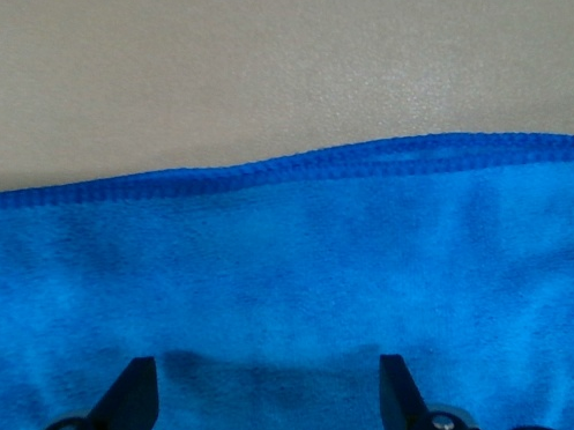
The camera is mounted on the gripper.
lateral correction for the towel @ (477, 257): Right.
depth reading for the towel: 15cm.
